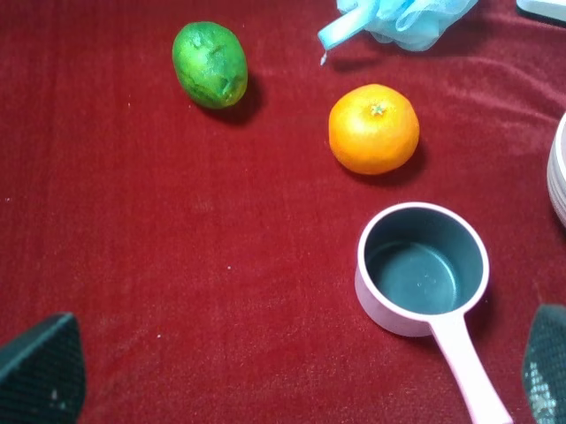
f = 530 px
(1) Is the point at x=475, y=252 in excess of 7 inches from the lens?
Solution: yes
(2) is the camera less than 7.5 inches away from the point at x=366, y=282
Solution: no
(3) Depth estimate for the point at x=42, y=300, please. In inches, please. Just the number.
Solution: 16.0
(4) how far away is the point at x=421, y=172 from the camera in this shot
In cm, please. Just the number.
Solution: 46.3
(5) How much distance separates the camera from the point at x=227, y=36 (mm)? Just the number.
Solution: 462
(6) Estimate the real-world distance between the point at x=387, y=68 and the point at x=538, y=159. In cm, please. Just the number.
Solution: 16.1
